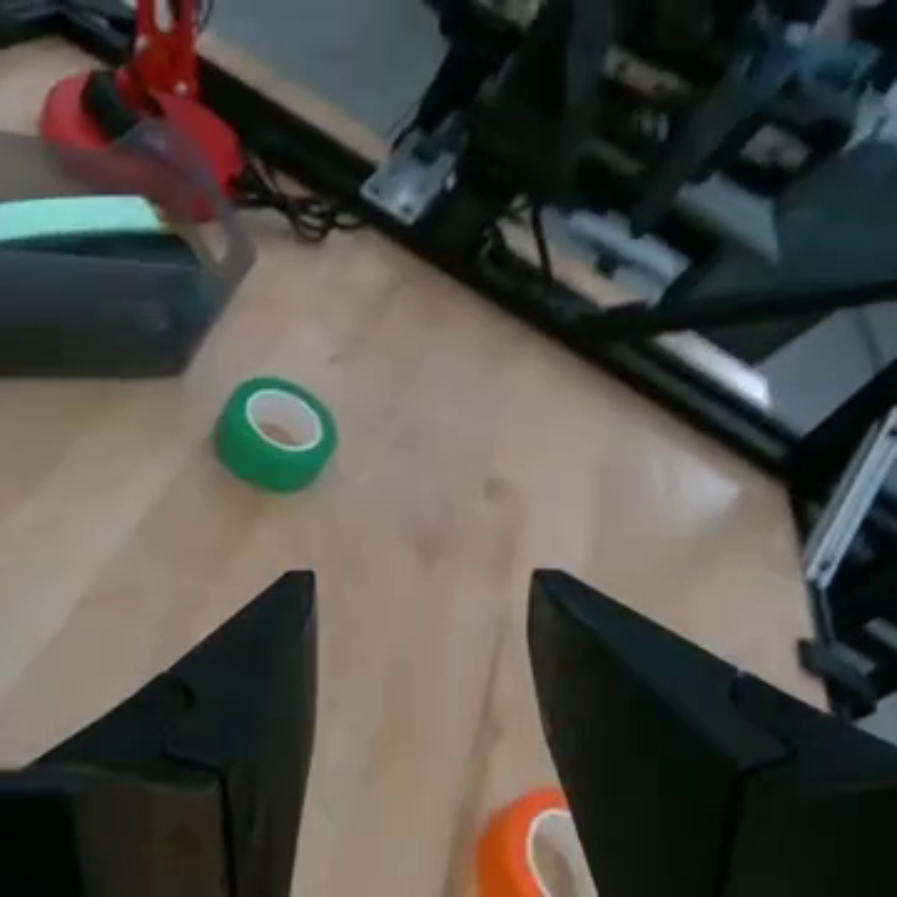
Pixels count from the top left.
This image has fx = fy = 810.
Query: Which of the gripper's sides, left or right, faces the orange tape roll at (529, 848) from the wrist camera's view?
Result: Right
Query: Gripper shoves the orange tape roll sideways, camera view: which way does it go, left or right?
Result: Right
